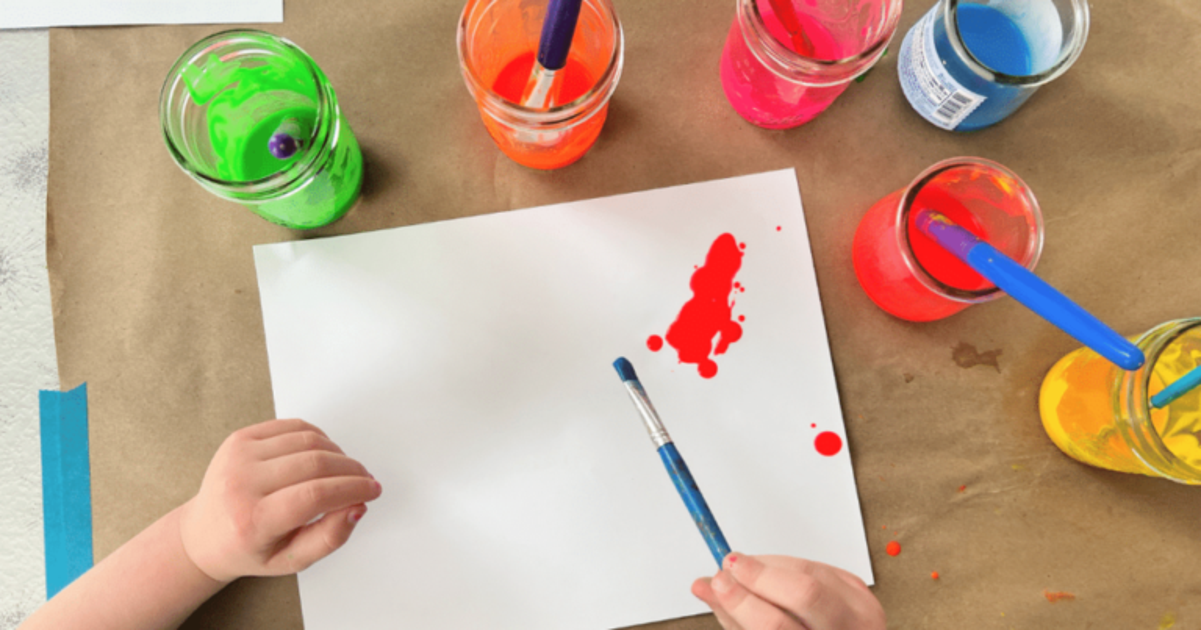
the blue painter's tape length estimate (m): 0.102
the paintbrush seen at (1029, 289) breadth (m): 0.013
the red paint jar seen at (926, 263) width estimate (m): 0.069
